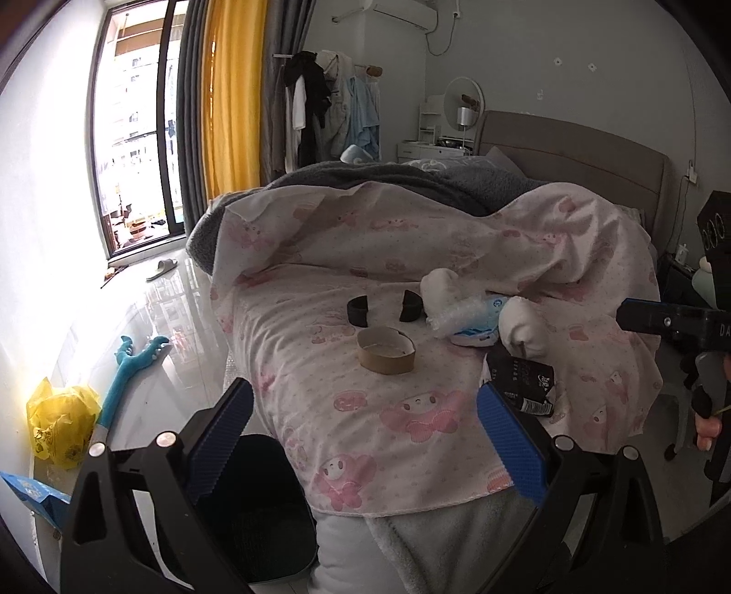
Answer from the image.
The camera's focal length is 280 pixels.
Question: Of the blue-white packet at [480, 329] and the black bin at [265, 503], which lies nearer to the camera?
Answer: The blue-white packet.

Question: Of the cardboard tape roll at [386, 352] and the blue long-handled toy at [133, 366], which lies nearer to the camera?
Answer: The cardboard tape roll.

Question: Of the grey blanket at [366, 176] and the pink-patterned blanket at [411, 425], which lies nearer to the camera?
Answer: The pink-patterned blanket.

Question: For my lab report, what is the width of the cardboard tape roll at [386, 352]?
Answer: 5.2 centimetres.

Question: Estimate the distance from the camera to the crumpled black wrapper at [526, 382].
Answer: 20.6 centimetres.

